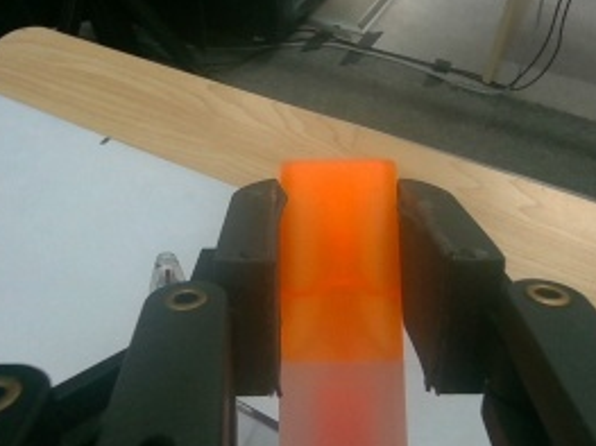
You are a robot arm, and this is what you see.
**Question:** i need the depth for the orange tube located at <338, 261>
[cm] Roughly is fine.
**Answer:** 9 centimeters.

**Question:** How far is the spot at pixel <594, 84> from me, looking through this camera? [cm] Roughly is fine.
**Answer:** 146 centimeters.

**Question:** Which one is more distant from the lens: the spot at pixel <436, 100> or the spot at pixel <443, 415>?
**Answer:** The spot at pixel <436, 100>.

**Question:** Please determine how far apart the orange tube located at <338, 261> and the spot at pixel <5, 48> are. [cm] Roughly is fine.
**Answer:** 46 centimeters.

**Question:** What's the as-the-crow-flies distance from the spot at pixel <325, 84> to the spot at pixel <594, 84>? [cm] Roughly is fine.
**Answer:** 81 centimeters.

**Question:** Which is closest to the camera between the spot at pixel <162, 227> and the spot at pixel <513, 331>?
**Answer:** The spot at pixel <513, 331>.

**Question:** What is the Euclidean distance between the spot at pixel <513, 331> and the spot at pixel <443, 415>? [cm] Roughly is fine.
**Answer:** 16 centimeters.

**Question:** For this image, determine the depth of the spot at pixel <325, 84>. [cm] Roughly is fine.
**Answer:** 146 centimeters.

